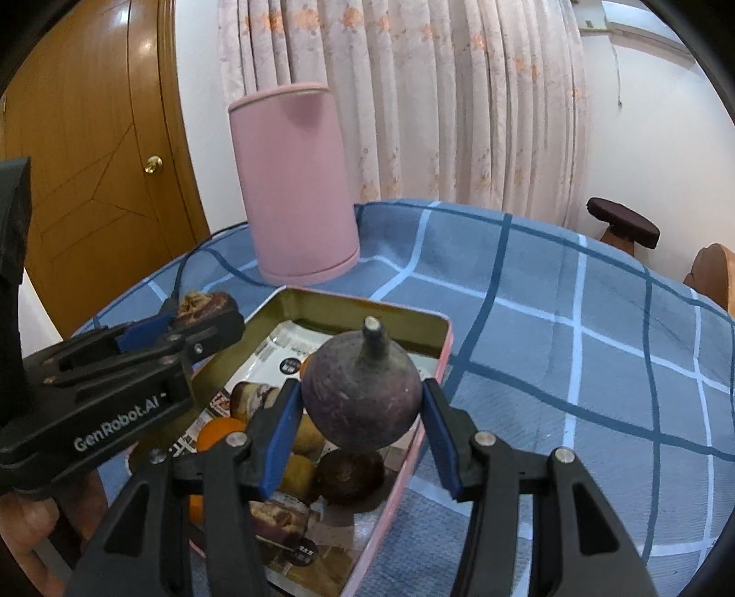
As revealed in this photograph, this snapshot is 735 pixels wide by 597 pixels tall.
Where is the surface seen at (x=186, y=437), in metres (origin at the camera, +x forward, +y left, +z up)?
(0.164, 0.127, -0.090)

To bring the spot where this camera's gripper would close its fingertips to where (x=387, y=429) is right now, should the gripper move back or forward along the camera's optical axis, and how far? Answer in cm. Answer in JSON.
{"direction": "back", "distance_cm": 3.2}

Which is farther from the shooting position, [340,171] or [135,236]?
[135,236]

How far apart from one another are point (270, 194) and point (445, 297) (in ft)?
0.703

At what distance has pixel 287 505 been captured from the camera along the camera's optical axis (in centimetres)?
11.3

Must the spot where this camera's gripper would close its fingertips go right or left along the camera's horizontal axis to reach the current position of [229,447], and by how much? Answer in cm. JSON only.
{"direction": "left", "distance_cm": 4.0}

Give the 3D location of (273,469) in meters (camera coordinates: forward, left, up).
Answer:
(0.071, 0.025, -0.046)

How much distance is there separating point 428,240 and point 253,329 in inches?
9.23

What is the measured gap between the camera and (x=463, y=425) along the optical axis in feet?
0.277

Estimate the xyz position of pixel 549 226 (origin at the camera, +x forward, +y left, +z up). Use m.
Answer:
(0.283, -0.240, 0.111)

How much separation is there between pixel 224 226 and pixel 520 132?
1.570 meters

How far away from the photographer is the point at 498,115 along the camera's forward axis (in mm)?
971

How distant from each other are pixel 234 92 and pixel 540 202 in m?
1.856

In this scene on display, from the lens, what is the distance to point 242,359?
0.216 meters

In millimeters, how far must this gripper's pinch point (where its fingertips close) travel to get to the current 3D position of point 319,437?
53

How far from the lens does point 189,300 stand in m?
0.142

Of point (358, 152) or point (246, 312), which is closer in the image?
point (246, 312)

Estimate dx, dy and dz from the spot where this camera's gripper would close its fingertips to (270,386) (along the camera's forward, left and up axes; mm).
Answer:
(45, 59, -11)

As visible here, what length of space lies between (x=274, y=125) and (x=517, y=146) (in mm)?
1556

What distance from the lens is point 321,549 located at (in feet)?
0.376

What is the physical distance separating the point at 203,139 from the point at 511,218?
93.9 centimetres

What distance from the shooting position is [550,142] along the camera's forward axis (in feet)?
4.208

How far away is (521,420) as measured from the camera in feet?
0.543

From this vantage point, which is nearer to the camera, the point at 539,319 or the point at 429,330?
the point at 429,330

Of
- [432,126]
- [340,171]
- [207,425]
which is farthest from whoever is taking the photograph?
[432,126]

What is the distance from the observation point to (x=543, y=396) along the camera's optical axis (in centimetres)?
17.7

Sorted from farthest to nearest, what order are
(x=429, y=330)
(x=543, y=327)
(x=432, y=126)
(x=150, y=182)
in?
(x=432, y=126) → (x=150, y=182) → (x=543, y=327) → (x=429, y=330)
